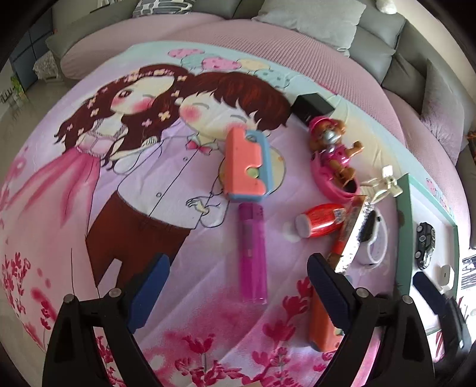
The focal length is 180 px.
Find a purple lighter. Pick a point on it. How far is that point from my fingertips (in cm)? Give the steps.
Where the fingertips would meet: at (236, 252), depth ≈ 13.1 cm
Purple lighter: at (253, 281), depth ≈ 12.8 cm
Forward = object depth - fingertip depth = 12.8 - 13.1 = -0.3 cm
Right of the fingertips ≈ 1.2 cm
Down from the fingertips ≈ 2.2 cm
Total distance = √(forward² + right² + down²) = √((-0.3)² + 1.2² + 2.2²) = 2.5 cm
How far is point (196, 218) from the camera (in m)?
0.144
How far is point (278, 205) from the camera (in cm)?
16.2
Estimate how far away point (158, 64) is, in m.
0.210
